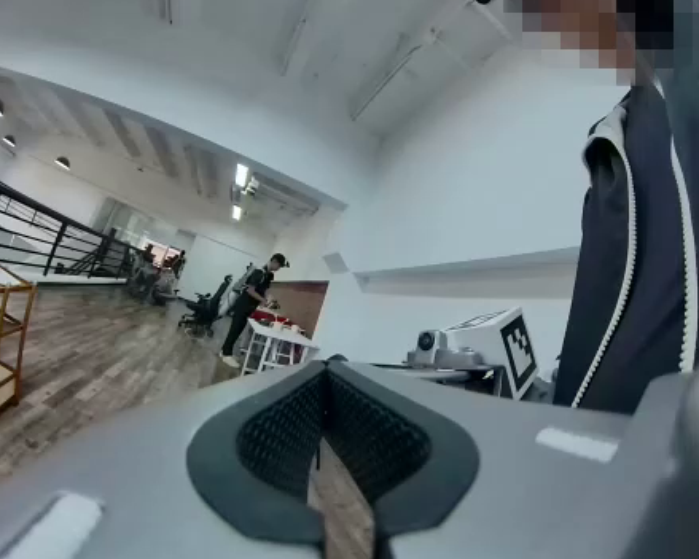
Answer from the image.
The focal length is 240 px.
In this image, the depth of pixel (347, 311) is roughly 213.3 centimetres.
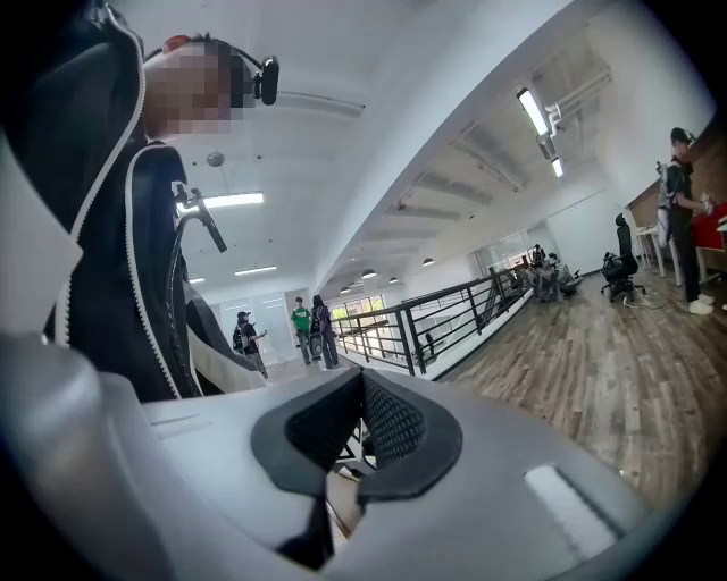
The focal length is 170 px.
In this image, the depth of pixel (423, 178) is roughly 355.4 centimetres.
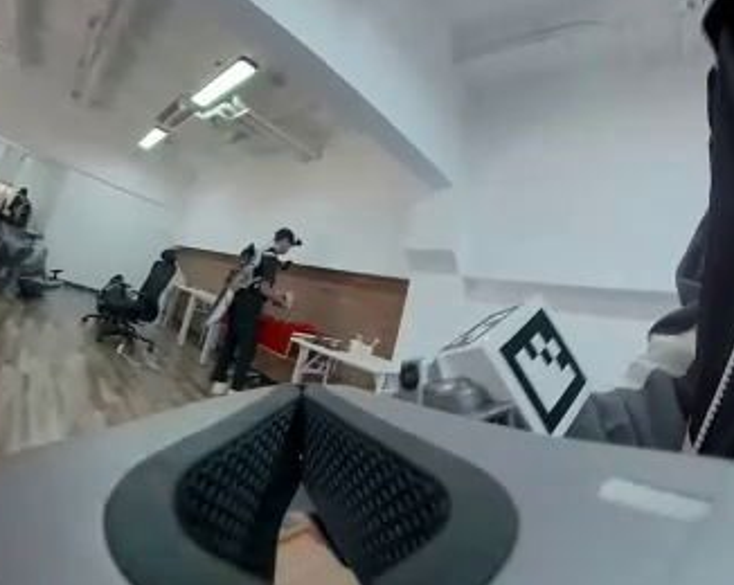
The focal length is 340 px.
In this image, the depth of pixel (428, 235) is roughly 249.5 centimetres.
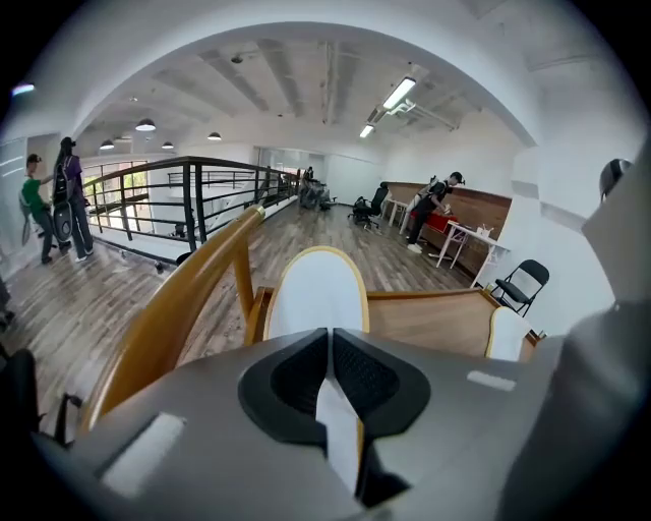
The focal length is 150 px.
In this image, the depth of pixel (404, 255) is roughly 239.1 centimetres.
